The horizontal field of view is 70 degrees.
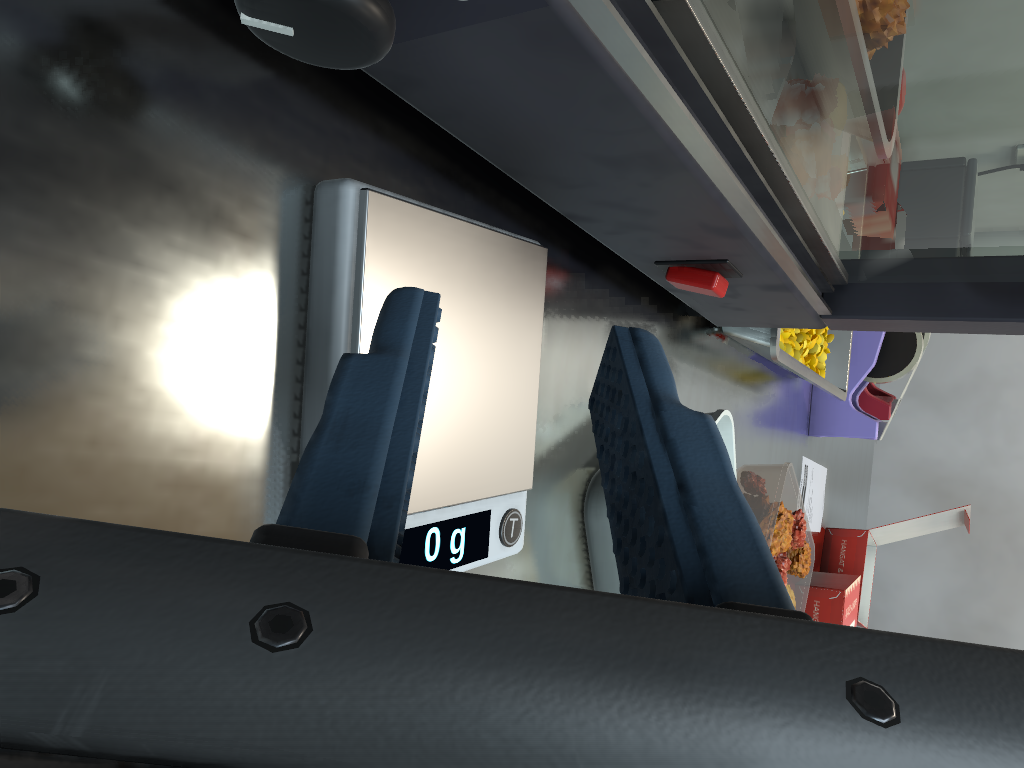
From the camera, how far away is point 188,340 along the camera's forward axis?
182 mm

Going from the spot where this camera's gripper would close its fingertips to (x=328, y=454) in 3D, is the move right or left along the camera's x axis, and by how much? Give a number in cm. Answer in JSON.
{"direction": "left", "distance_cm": 2.5}

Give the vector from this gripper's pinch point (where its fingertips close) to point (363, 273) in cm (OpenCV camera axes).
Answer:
(-4.3, -2.4, 5.1)

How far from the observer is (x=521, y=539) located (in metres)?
0.291

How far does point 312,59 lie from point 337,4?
2.4 centimetres

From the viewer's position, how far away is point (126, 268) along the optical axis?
0.168 metres

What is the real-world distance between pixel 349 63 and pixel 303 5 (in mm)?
20

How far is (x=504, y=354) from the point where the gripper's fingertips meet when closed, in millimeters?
113

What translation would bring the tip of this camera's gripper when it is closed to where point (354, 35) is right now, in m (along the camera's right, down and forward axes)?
(-0.033, -0.063, -0.006)

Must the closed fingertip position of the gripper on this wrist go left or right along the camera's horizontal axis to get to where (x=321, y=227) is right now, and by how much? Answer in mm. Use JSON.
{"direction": "left", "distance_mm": 55}

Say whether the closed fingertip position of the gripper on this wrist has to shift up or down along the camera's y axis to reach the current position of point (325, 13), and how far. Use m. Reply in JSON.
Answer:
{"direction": "up", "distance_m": 0.064}

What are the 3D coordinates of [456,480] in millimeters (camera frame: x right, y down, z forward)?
(-19, 33, 246)

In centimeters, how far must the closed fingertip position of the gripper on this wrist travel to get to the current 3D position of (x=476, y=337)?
9.9

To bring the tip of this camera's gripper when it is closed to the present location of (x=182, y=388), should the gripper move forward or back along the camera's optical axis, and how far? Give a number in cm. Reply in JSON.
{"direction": "forward", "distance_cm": 2.9}

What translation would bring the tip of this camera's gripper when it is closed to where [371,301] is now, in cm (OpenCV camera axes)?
(-4.1, -1.6, 5.4)

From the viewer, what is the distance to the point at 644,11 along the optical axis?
0.605 ft

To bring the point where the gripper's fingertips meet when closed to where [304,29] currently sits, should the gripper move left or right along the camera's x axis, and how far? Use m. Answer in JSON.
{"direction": "left", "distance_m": 0.043}

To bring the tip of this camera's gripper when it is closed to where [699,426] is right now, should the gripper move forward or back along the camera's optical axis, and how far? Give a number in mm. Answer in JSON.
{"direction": "back", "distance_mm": 32}

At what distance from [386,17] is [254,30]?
0.094ft

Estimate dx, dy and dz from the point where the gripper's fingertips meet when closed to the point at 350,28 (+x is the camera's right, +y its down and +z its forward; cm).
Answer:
(-3.3, -6.3, -0.8)
